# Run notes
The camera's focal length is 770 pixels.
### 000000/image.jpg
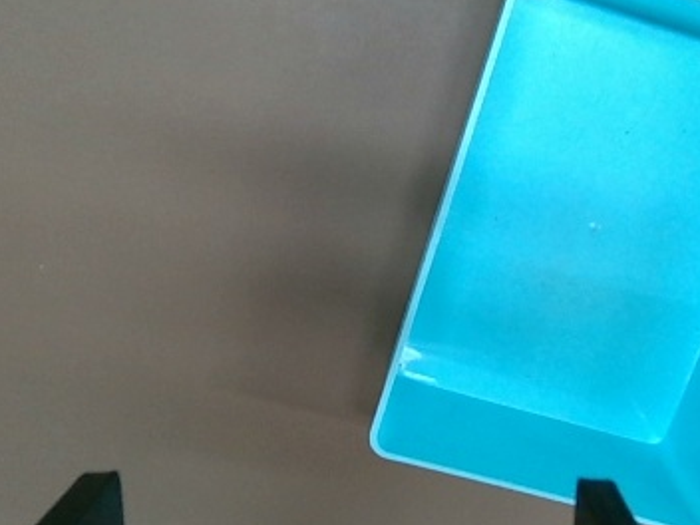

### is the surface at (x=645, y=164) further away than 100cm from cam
no

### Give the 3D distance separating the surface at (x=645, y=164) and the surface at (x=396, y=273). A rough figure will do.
roughly 19cm

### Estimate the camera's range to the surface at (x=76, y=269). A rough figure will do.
roughly 58cm

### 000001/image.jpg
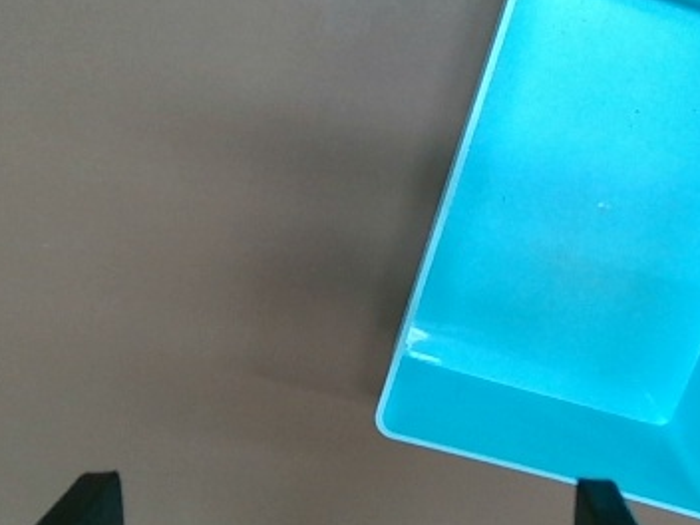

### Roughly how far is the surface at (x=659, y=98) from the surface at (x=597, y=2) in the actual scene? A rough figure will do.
roughly 8cm

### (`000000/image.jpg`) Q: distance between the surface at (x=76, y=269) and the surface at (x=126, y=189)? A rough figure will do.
roughly 7cm

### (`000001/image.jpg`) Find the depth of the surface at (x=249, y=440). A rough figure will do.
roughly 61cm

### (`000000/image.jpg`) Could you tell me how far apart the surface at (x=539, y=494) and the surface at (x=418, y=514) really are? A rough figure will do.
roughly 14cm

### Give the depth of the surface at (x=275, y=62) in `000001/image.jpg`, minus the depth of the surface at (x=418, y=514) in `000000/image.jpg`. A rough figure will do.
-10cm

